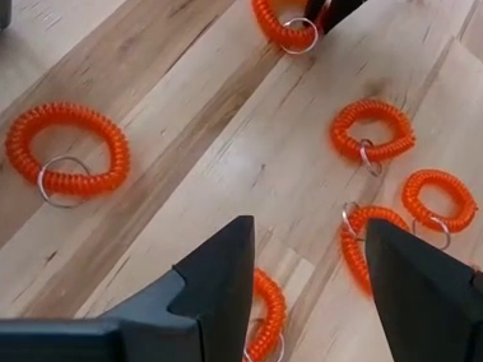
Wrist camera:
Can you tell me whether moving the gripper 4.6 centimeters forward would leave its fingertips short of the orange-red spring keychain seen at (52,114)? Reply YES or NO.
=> YES
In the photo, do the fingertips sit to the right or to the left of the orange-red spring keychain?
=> right
